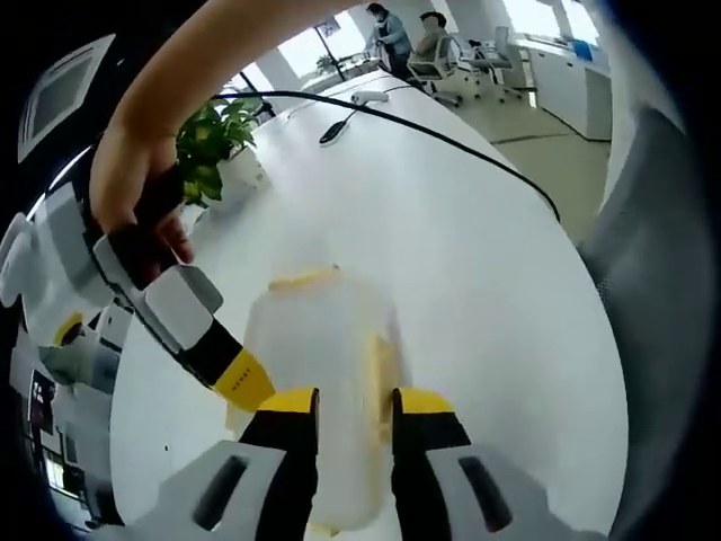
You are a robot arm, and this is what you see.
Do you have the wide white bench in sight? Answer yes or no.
yes
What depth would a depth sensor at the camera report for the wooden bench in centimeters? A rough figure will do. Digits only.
not found
